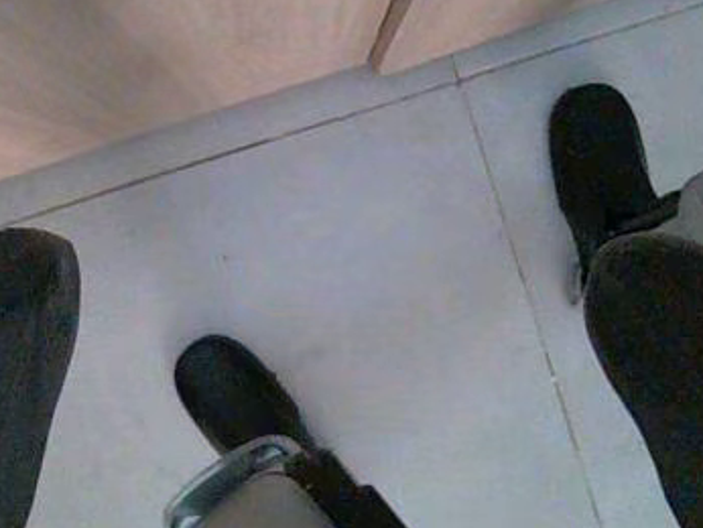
Along the camera's viewing axis, the pale tiled floor at <417, 271> is 26.4 inches out.
The distance between the lens and the point at <368, 330> is 26.4 inches.
The range from the camera to the point at <149, 70> is 16.7 inches.
The point at <265, 319> lies at roughly 26.0 inches from the camera.
In this image, the depth of the point at <659, 163> is roughly 27.1 inches.
The 3D distance between the pale tiled floor at <417, 271> and the point at <437, 504> comes to 7.4 inches.
The point at <610, 133> sits 25.7 inches from the camera.
